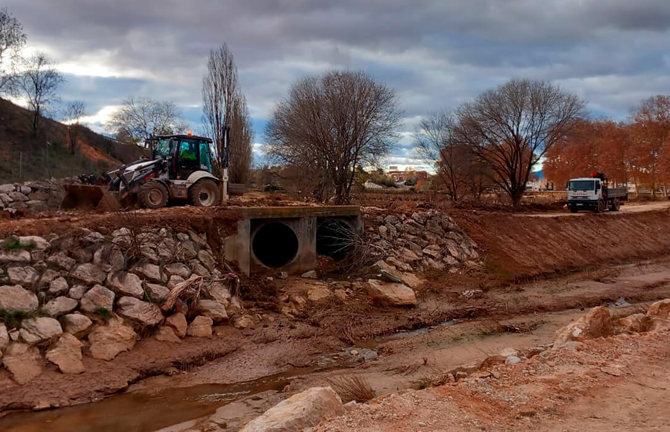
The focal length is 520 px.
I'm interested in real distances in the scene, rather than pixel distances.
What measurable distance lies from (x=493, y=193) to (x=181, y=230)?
28.6 meters

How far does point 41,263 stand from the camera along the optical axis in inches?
387

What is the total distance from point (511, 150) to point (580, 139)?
16.0 feet

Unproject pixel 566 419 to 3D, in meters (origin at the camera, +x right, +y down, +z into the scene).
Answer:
(2.52, 2.23, 5.73)

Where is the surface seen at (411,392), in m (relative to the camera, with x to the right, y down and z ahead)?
(0.97, 2.25, 6.71)

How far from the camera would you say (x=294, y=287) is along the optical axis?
14.0m

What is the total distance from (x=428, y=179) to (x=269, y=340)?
1835 inches

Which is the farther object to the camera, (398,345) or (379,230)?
(379,230)

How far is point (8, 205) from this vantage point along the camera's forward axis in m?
18.6

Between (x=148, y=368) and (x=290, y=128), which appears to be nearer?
(x=148, y=368)

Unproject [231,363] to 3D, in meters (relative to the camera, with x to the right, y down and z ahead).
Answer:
(-1.95, 2.78, 9.87)

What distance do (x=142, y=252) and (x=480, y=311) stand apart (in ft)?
27.9

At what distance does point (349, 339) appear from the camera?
37.3 ft

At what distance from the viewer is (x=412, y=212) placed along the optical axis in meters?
19.6

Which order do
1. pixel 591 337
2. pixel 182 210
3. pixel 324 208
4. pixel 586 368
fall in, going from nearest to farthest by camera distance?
pixel 586 368 → pixel 591 337 → pixel 182 210 → pixel 324 208

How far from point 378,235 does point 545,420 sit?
1197cm

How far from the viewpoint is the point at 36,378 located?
8297 millimetres

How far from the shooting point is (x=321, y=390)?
5.93 metres

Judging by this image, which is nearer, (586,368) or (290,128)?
(586,368)

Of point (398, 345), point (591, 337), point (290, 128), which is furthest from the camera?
point (290, 128)

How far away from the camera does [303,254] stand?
51.7 feet

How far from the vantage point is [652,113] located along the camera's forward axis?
4938 cm

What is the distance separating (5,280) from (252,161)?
3016cm
